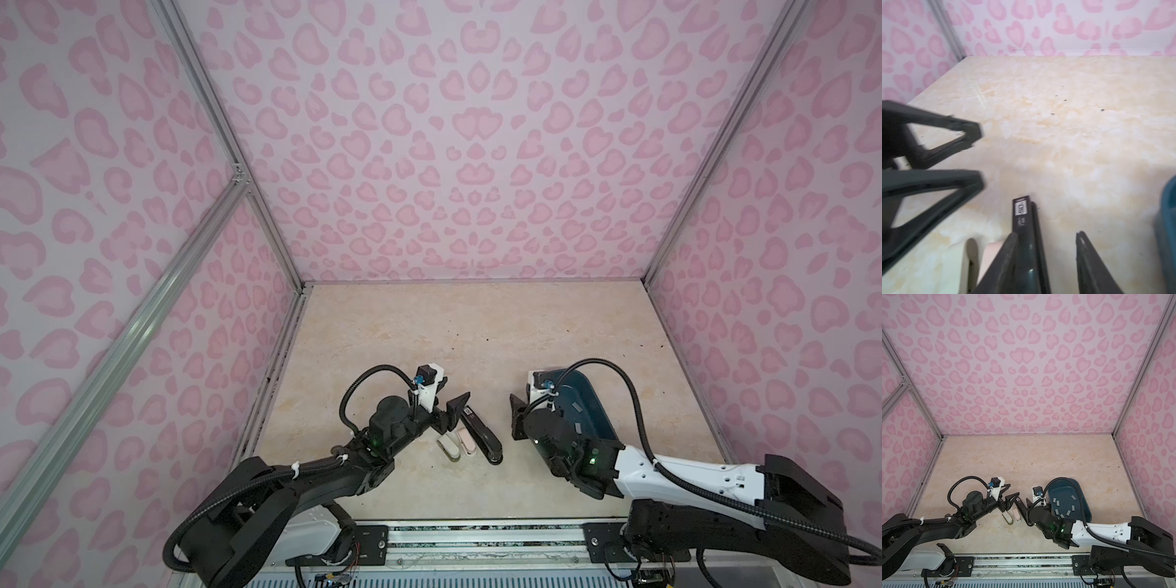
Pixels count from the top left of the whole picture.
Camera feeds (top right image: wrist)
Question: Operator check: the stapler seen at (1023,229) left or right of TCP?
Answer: Left.

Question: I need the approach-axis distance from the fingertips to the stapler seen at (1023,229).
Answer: About 6.5 centimeters.

